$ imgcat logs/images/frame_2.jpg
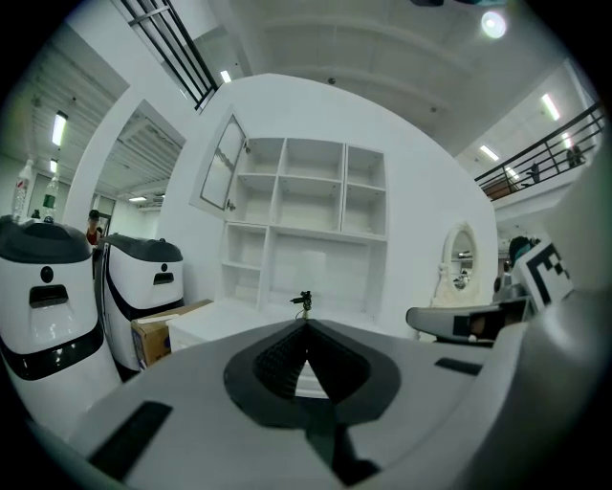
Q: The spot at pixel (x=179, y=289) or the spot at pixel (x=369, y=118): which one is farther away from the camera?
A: spot at pixel (x=369, y=118)
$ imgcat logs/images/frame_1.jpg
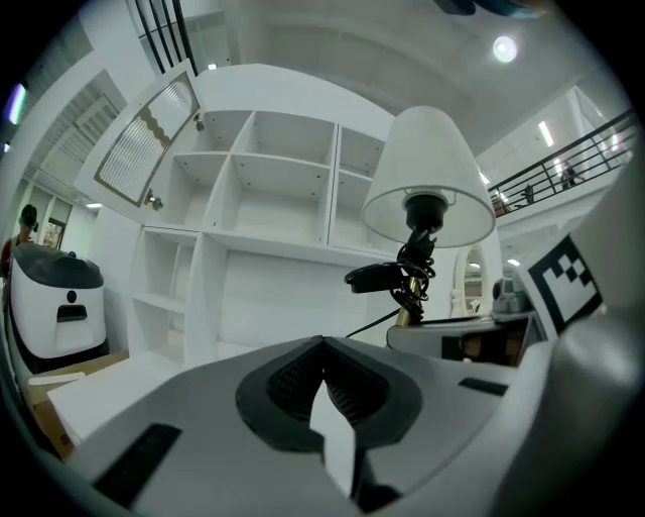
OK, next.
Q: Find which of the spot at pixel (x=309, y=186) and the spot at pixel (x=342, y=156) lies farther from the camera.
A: spot at pixel (x=342, y=156)
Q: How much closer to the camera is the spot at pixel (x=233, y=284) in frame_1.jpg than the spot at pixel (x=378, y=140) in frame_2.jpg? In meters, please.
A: 0.463
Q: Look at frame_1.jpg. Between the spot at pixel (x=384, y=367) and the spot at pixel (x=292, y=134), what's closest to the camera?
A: spot at pixel (x=384, y=367)
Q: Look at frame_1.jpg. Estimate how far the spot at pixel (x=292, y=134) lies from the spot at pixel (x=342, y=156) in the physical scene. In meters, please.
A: 0.306
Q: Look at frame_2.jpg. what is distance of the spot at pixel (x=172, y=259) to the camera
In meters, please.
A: 0.808
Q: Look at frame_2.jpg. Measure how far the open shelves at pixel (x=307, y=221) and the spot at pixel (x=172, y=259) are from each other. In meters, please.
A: 1.021
